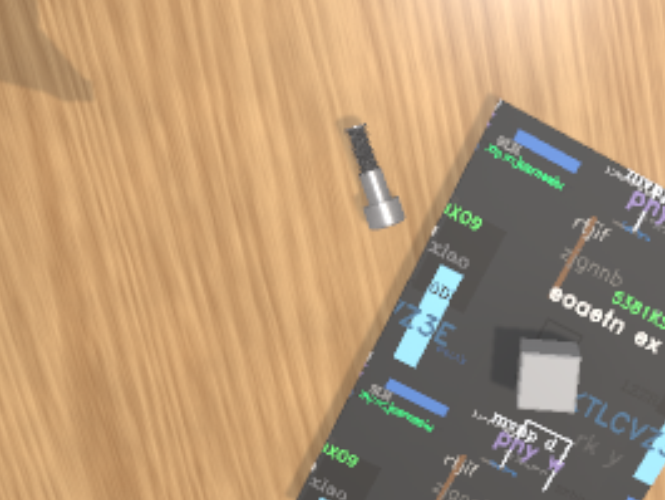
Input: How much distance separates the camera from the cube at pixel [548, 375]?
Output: about 445 millimetres
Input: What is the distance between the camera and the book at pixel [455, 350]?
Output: about 480 millimetres
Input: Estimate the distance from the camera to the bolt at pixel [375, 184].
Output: about 471 millimetres
